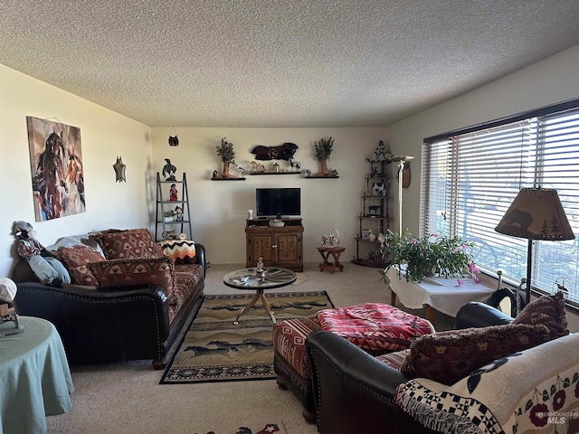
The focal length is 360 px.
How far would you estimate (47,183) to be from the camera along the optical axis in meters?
3.23

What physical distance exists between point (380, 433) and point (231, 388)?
55.7 inches

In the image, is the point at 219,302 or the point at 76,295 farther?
the point at 219,302

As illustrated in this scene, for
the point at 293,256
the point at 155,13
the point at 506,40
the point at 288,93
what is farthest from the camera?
the point at 293,256

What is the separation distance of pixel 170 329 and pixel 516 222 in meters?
2.65

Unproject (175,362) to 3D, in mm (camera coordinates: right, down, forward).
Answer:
(-930, 1180, 2947)

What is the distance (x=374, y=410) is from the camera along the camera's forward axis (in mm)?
1446

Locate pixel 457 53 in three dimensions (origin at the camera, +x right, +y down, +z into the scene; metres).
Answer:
(1.21, -1.18, 2.61)

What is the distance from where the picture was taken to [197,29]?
2.15 metres

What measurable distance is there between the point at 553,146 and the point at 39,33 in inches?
143

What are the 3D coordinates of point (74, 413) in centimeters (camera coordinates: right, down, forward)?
(-136, 125, 230)

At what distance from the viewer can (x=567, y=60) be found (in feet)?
8.42

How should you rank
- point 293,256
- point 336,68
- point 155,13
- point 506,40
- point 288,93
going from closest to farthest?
point 155,13, point 506,40, point 336,68, point 288,93, point 293,256

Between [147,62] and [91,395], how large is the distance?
2.42 metres

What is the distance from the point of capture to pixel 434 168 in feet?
15.4

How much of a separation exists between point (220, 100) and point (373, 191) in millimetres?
3236

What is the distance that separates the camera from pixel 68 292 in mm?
2680

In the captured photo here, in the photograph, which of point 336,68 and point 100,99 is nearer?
point 336,68

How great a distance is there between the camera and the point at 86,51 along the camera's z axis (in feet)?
8.21

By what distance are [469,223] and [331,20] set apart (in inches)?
110

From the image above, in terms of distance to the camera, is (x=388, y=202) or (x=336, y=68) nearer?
(x=336, y=68)

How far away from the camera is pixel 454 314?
3188mm

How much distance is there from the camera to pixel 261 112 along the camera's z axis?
480cm
